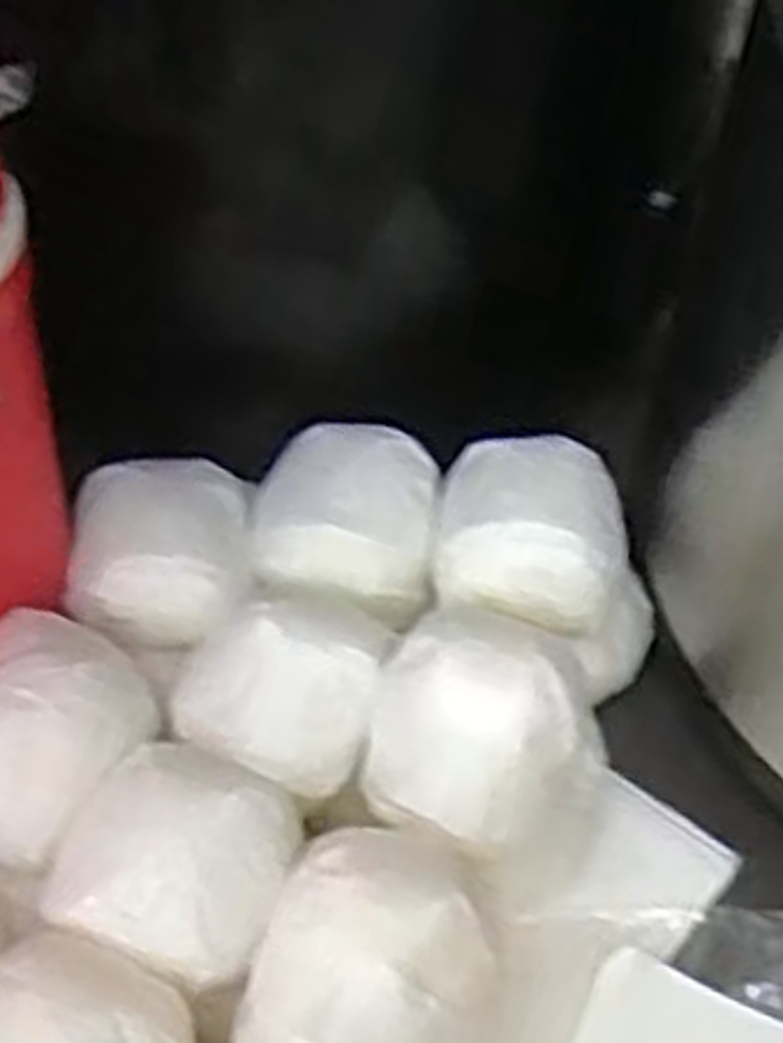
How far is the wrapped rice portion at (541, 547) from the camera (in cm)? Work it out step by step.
Opposite edges: (553, 435), (553, 632)
Physical size ≈ 7.6 cm
Size in pixels = 632 - 435 = 197 px
Focal length ≈ 1500 px
Distance from the camera = focal length · physical size / size in pixels = 1500 · 7.6 / 197 = 57.9 cm
